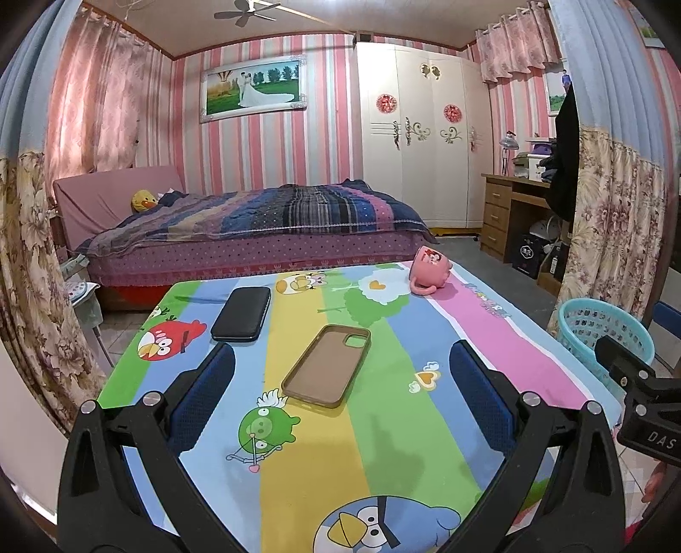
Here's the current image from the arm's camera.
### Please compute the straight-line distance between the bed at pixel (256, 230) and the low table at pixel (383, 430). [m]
1.1 m

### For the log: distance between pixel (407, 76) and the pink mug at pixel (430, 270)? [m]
2.6 m

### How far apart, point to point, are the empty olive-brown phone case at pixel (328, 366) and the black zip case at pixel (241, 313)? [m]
0.2 m

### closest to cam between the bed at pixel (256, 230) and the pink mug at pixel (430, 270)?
The pink mug

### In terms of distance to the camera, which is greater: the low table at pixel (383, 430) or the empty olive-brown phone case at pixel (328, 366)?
The empty olive-brown phone case

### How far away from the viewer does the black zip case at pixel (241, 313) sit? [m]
0.4 m

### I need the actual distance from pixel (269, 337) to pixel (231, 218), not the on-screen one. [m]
1.0 m

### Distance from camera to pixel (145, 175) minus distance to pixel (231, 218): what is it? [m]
0.8 m

